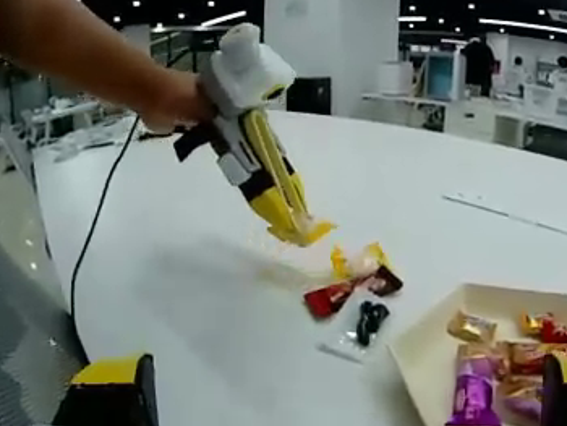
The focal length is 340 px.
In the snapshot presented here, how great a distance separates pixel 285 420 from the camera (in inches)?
8.19

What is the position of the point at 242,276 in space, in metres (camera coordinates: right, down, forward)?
(-0.048, 0.071, 0.381)

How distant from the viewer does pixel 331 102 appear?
114.57 inches

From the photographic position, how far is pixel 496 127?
206.0 centimetres

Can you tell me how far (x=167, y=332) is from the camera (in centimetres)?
29.8

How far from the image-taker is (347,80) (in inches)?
113.41

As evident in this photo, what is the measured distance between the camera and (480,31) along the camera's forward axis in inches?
188.76

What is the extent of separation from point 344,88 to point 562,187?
253.1cm

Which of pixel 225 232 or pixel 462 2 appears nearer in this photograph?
pixel 225 232

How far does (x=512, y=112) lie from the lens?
1944mm

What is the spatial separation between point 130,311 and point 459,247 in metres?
0.403

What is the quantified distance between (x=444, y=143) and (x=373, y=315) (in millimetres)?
865

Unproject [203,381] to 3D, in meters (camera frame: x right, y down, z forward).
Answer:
(-0.069, 0.132, 0.244)

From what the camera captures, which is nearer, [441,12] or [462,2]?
[462,2]

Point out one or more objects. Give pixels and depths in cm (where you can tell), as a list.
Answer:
- beige hexagonal tray (425, 396)
- yellow packet (310, 235): 34.9 cm
- cable (98, 217)
- dark green packet (366, 323): 27.9 cm
- red packet (332, 293): 32.0 cm

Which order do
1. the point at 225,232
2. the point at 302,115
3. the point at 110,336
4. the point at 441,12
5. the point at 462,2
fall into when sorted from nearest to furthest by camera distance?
the point at 110,336, the point at 225,232, the point at 302,115, the point at 462,2, the point at 441,12

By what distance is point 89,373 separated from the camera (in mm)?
88

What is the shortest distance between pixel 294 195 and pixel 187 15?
687.3cm
